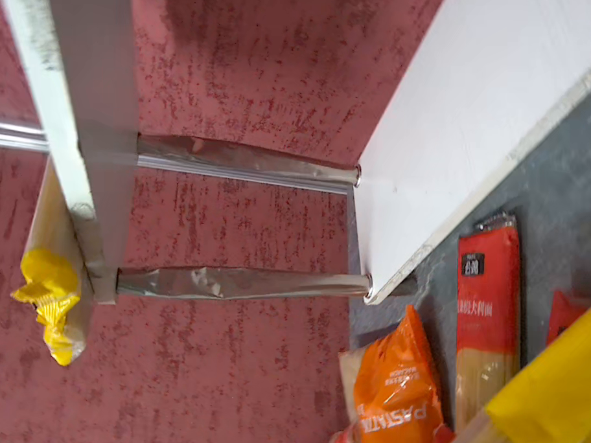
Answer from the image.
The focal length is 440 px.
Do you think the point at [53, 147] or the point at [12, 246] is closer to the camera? the point at [53, 147]
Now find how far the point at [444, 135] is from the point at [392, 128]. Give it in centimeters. approx. 13.6 centimetres
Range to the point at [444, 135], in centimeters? approx. 40.6 centimetres
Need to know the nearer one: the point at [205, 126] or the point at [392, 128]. the point at [392, 128]
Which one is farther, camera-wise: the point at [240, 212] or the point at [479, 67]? the point at [240, 212]
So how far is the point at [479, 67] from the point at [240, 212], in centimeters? approx. 61.3 centimetres
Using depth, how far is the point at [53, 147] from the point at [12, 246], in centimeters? approx. 58.4 centimetres
